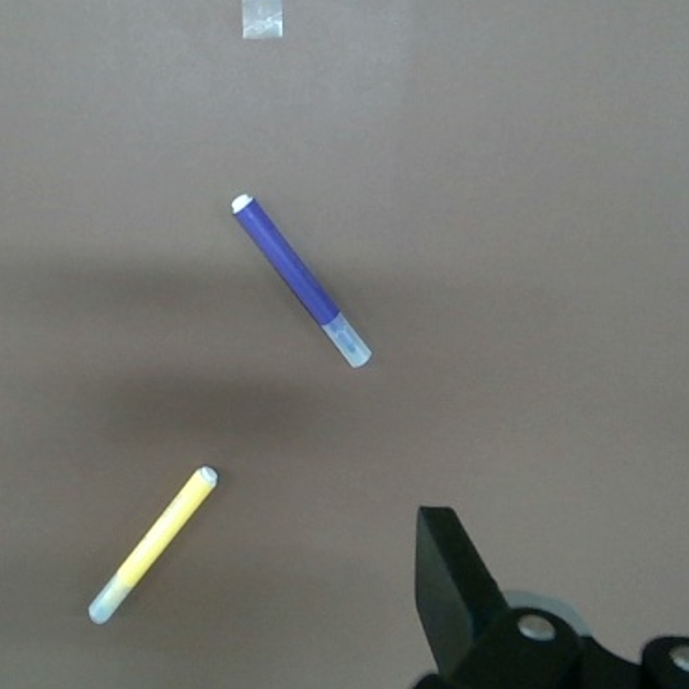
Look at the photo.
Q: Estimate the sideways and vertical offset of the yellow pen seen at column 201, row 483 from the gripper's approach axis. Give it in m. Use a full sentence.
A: Aligning the claw with the yellow pen seen at column 201, row 483 in the gripper's frame takes 0.023 metres to the left and 0.117 metres down.
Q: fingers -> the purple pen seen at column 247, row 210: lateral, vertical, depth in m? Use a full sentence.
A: The hand-frame displacement from the fingertips to the purple pen seen at column 247, row 210 is 0.008 metres to the right, 0.062 metres up and 0.288 metres forward.
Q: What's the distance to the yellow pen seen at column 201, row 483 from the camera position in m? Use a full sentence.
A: From the lens, the yellow pen seen at column 201, row 483 is about 0.472 metres away.
